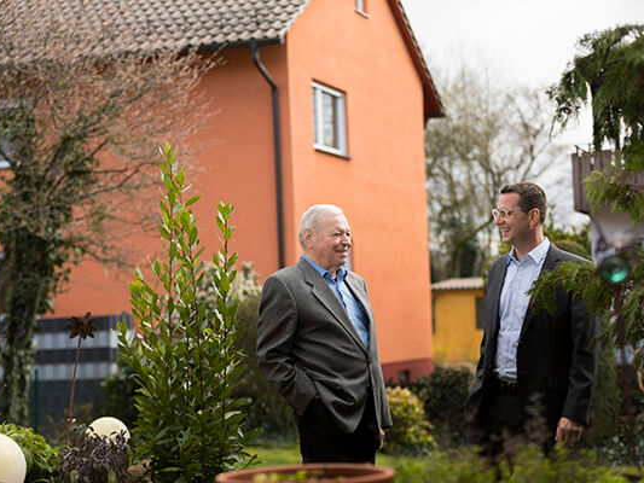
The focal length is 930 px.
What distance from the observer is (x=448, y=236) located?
36.0 metres

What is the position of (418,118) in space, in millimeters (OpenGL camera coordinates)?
(2118, 2687, -20373)

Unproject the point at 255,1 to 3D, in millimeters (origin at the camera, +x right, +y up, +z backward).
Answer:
(-1114, 4021, -15612)

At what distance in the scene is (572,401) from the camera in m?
4.45

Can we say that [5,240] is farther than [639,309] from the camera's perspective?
Yes

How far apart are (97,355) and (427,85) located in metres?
10.9

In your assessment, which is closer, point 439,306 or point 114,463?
point 114,463

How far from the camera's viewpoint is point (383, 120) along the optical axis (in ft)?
60.9

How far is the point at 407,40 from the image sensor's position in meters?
19.8

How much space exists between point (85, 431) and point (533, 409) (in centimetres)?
309

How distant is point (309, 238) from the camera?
4.95 metres

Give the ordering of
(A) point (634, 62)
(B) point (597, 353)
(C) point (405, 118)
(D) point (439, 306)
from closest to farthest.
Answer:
(A) point (634, 62), (B) point (597, 353), (C) point (405, 118), (D) point (439, 306)

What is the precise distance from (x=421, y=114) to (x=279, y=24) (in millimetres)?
6511

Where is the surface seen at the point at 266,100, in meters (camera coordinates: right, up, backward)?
(-0.90, 2.28, -15.11)

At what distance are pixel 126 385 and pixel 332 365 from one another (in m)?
7.97

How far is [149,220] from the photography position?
11.9 metres

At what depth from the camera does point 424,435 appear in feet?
39.2

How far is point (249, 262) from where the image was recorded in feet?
46.1

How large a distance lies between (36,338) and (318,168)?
5391mm

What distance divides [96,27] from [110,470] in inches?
300

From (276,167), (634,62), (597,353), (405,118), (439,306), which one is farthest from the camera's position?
(439,306)

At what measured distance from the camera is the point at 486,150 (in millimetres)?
34169

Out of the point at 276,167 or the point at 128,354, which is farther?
the point at 276,167
